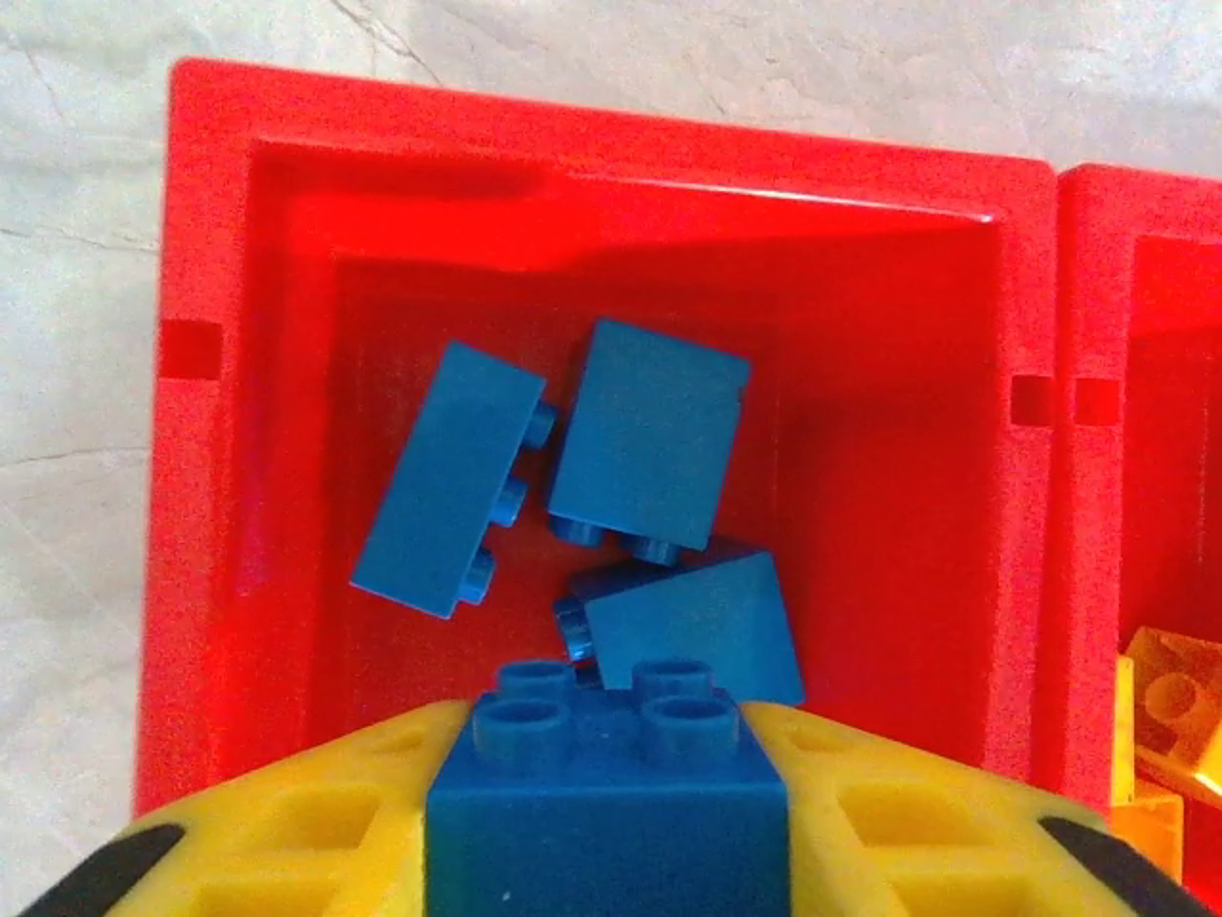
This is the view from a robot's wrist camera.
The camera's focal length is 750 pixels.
If detections are sorted by top-left-origin y in ascending order, which comes first, the blue brick seen at (583,801) or the blue lego seen at (426,562)?
A) the blue brick
B) the blue lego
Answer: B)
If the items were listed from top to bottom as they appear in the image, would the blue lego seen at (426,562) come before the blue brick seen at (583,801)?
A) yes
B) no
Answer: A)
Which side edge of the frame is the blue lego seen at (426,562) closest to: right or left?
A) right
B) left
Answer: B)
Does the right half of the photo contain less or more of the blue lego seen at (426,562) than the left half?
A) more
B) less
Answer: B)
